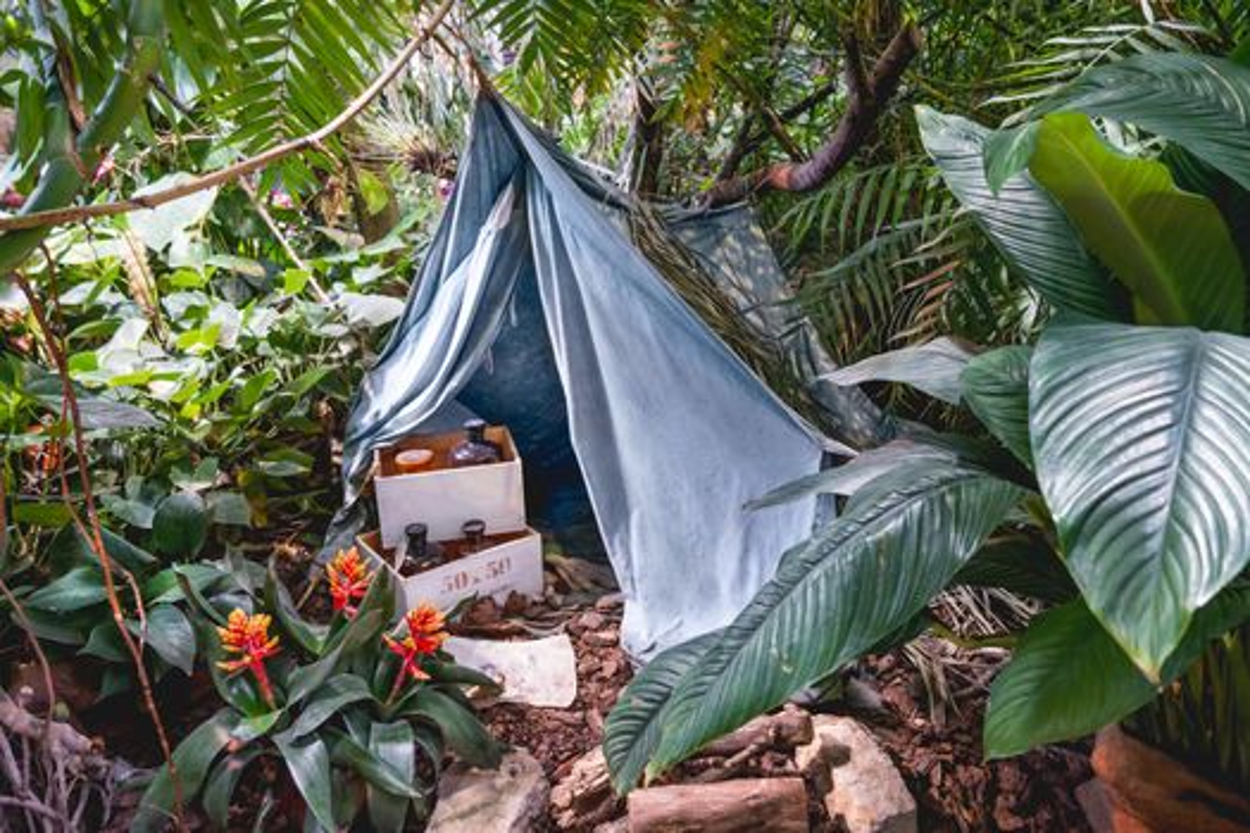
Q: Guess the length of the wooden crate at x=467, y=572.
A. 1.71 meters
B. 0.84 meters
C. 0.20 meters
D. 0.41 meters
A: D.
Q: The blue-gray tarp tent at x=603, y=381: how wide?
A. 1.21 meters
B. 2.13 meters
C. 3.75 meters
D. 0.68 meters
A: A.
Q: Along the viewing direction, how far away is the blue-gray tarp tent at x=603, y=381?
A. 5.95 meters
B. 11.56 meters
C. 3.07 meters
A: C.
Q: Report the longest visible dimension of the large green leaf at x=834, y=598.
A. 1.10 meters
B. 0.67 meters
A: B.
